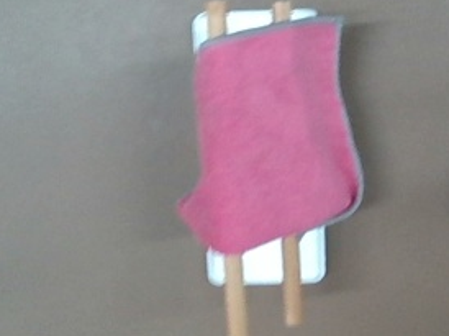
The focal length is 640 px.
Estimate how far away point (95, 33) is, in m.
0.54
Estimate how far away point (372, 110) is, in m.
0.56
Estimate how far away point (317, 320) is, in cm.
59.4
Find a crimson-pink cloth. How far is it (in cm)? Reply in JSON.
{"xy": [276, 146], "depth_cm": 44.5}
